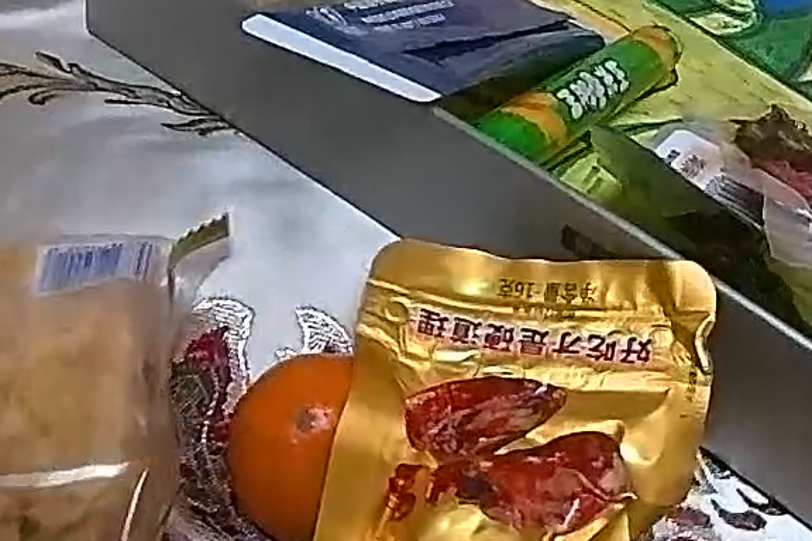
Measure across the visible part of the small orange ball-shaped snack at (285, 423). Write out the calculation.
Actual size ~ 3.0 cm
Opposite edges: (259, 528), (302, 355)
Size in pixels = sqrt((302 - 259)**2 + (528 - 355)**2) = 178 px
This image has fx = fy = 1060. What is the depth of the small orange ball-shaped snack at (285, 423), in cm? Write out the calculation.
Distance from the camera = focal length * actual size / size in pixels = 1060 * 3.0 / 178 = 17.9 cm
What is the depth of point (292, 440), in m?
0.171
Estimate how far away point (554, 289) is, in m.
0.178
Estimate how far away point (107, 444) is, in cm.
14.6
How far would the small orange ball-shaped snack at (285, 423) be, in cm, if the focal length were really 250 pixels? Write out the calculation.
Distance from the camera = focal length * actual size / size in pixels = 250 * 3.0 / 178 = 4.2 cm
